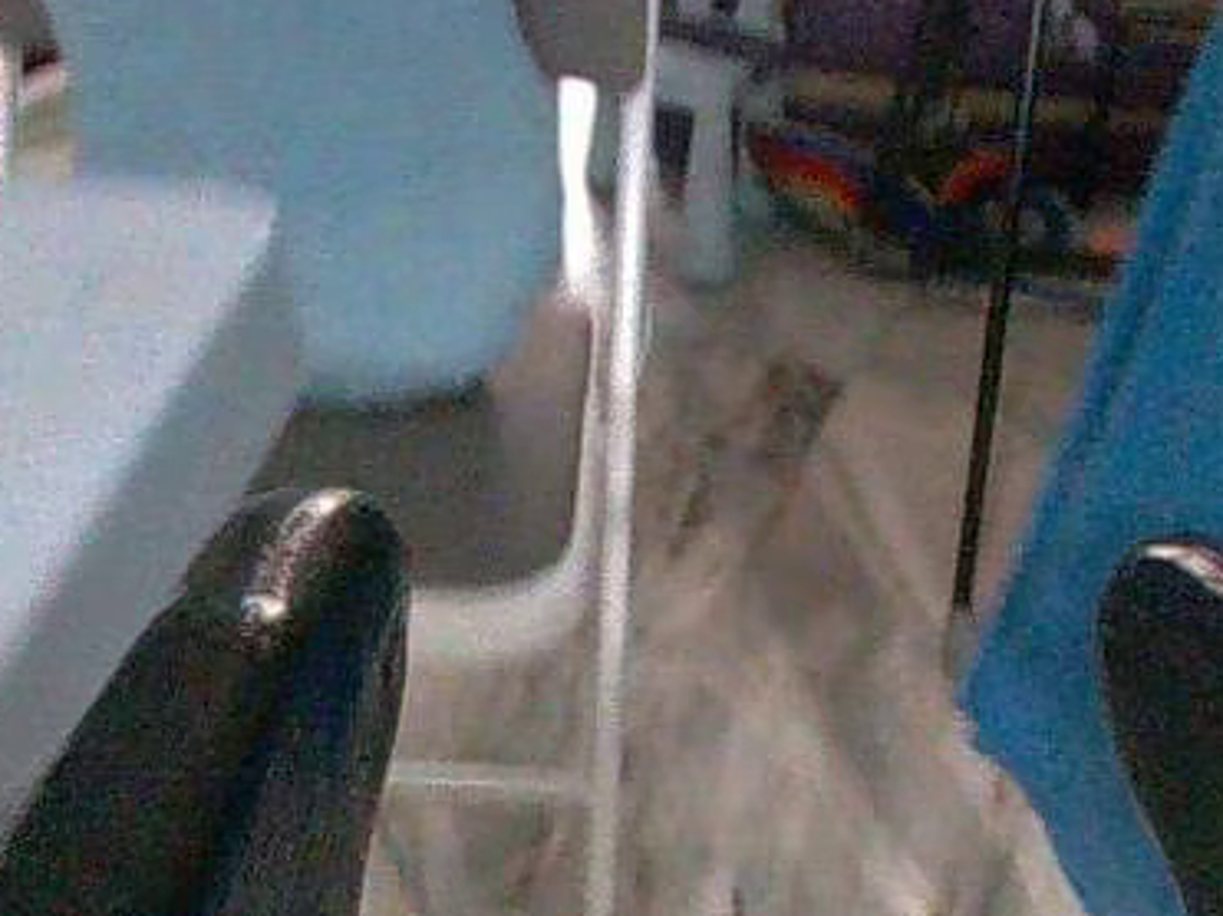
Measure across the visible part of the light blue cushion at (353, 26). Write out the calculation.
True size ≈ 24.7 cm
Edges: (75, 74), (510, 0)
Size in pixels = √((510 - 75)² + (74 - 0)²) = 441 px
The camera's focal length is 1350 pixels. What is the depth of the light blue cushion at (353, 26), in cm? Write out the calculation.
Depth = focal length · true size / size in pixels = 1350 · 24.7 / 441 = 75.6 cm
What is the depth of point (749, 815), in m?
1.11
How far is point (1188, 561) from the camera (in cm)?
9.5
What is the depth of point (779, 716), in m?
1.20
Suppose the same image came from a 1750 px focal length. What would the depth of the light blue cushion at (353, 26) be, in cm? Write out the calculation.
Depth = focal length · true size / size in pixels = 1750 · 24.7 / 441 = 98.0 cm
